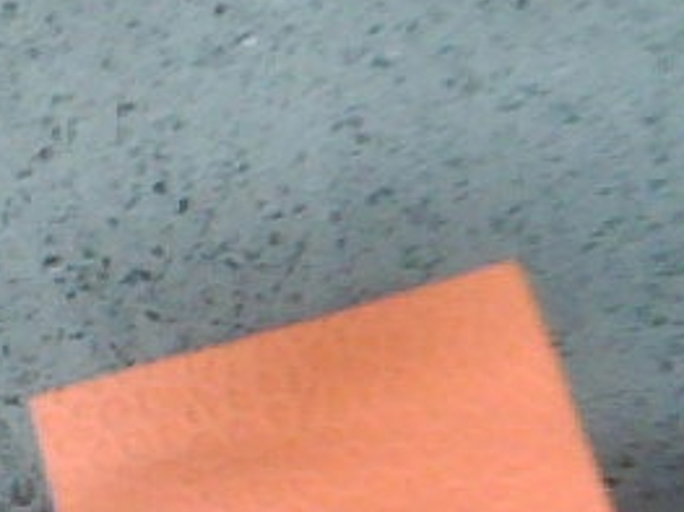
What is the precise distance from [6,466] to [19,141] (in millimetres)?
56

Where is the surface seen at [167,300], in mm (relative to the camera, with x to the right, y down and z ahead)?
(-28, 7, 209)

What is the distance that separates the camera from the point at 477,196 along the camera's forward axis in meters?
0.218

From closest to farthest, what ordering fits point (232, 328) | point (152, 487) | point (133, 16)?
point (152, 487), point (232, 328), point (133, 16)

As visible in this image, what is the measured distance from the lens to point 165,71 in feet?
0.737

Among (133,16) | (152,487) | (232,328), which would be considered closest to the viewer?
(152,487)

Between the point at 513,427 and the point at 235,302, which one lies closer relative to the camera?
the point at 513,427

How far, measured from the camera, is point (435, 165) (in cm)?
22.0

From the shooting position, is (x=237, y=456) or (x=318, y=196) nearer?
(x=237, y=456)

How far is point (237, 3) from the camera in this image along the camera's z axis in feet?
0.754

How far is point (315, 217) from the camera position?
216 mm

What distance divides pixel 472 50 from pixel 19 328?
0.091 metres

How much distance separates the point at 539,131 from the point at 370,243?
3.6 cm

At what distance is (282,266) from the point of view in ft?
0.697

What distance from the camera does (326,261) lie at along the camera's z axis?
21.3 centimetres

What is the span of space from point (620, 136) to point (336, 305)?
58 mm

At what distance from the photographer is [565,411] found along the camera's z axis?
14.0 cm

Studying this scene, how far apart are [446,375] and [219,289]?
7.6cm

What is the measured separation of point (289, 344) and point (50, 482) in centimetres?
3.0

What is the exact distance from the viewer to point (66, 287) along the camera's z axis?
21.0cm

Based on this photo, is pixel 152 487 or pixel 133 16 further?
pixel 133 16

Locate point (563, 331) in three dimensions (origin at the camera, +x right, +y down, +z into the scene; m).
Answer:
(0.036, 0.012, 0.210)

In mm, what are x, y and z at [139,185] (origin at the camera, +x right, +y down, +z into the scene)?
(-34, -12, 217)
